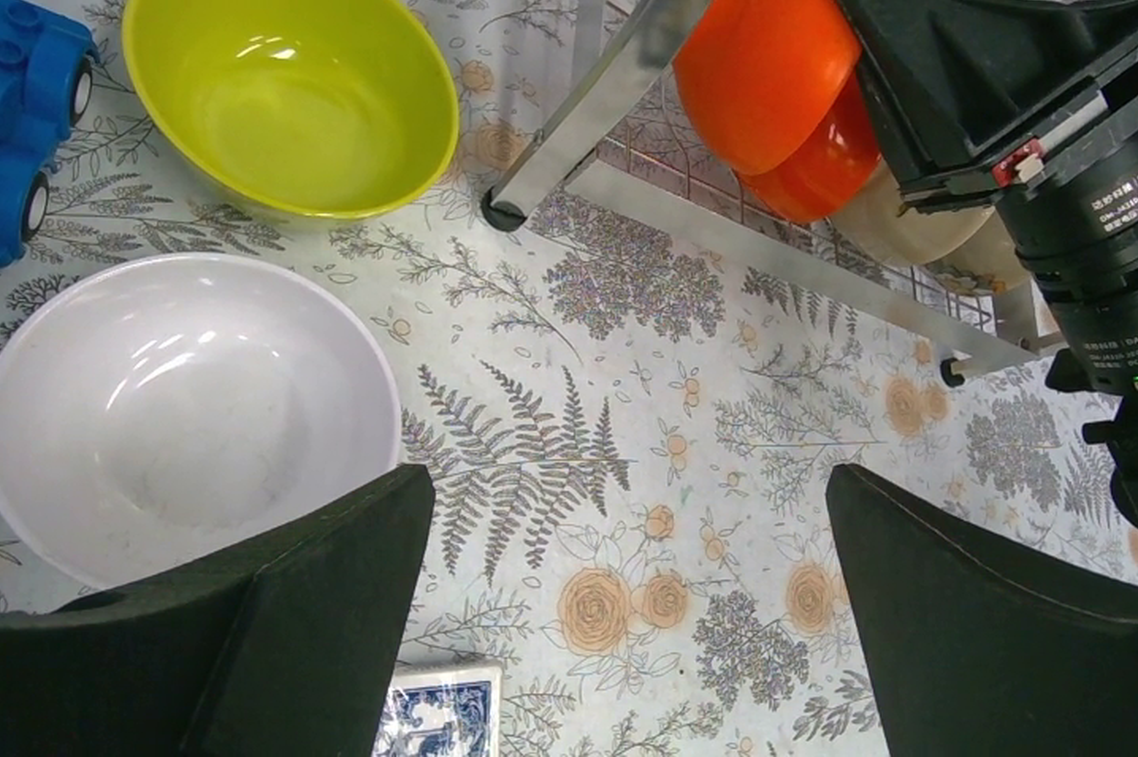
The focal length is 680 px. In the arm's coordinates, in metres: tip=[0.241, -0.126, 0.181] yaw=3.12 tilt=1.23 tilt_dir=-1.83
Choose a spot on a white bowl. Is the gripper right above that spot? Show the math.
White bowl: pixel (189, 412)
Going straight down, the gripper lands at: (408, 524)
Error right in the image ≈ -0.085 m
Error up in the image ≈ 0.033 m
Image right, in the arm's axes = (cos(yaw), sin(yaw)) = (cos(3.12), sin(3.12)) = (-1.000, 0.022)
Image up, in the arm's axes = (-sin(yaw), cos(yaw)) = (-0.022, -1.000)
Move = error right × image right + error up × image up = -0.085 × (-1.000, 0.022) + 0.033 × (-0.022, -1.000) = (0.084, -0.035) m
New position = tip + move = (0.241, -0.126) + (0.084, -0.035) = (0.325, -0.161) m
Distance to move = √(0.084² + (-0.035)²) = 0.091 m
Lined up (within 0.02 m)? 0.091 ≥ 0.02, so no
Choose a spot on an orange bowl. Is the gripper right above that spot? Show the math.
Orange bowl: pixel (764, 67)
Going straight down, the gripper lands at: (408, 524)
Error right in the image ≈ 0.073 m
Error up in the image ≈ 0.161 m
Image right, in the arm's axes = (cos(yaw), sin(yaw)) = (cos(3.12), sin(3.12)) = (-1.000, 0.022)
Image up, in the arm's axes = (-sin(yaw), cos(yaw)) = (-0.022, -1.000)
Move = error right × image right + error up × image up = 0.073 × (-1.000, 0.022) + 0.161 × (-0.022, -1.000) = (-0.077, -0.159) m
New position = tip + move = (0.241, -0.126) + (-0.077, -0.159) = (0.164, -0.285) m
Distance to move = √((-0.077)² + (-0.159)²) = 0.177 m
Lined up (within 0.02 m)? 0.177 ≥ 0.02, so no
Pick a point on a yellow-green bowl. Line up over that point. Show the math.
Yellow-green bowl: pixel (292, 84)
Going straight down, the gripper lands at: (408, 524)
Error right in the image ≈ -0.072 m
Error up in the image ≈ 0.179 m
Image right, in the arm's axes = (cos(yaw), sin(yaw)) = (cos(3.12), sin(3.12)) = (-1.000, 0.022)
Image up, in the arm's axes = (-sin(yaw), cos(yaw)) = (-0.022, -1.000)
Move = error right × image right + error up × image up = -0.072 × (-1.000, 0.022) + 0.179 × (-0.022, -1.000) = (0.068, -0.181) m
New position = tip + move = (0.241, -0.126) + (0.068, -0.181) = (0.309, -0.307) m
Distance to move = √(0.068² + (-0.181)²) = 0.193 m
Lined up to begin with (within 0.02 m)? 0.193 ≥ 0.02, so no
